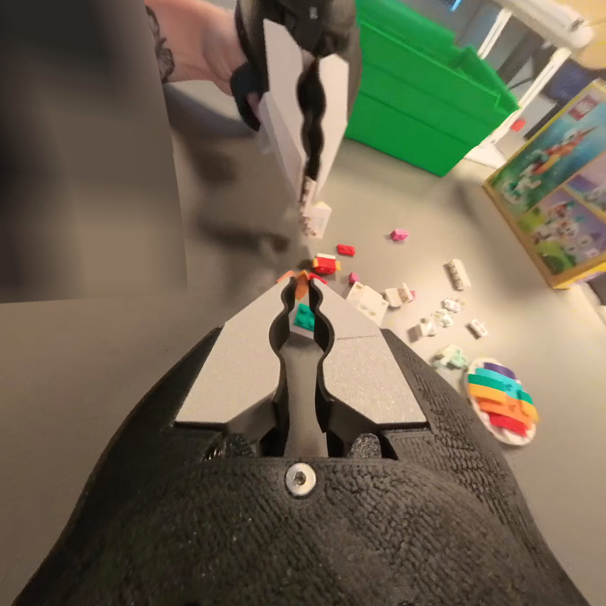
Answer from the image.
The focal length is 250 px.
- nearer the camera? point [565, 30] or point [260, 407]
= point [260, 407]
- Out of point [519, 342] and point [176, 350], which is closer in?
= point [176, 350]
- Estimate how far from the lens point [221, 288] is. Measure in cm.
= 17.3
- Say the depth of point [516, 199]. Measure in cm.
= 35.7
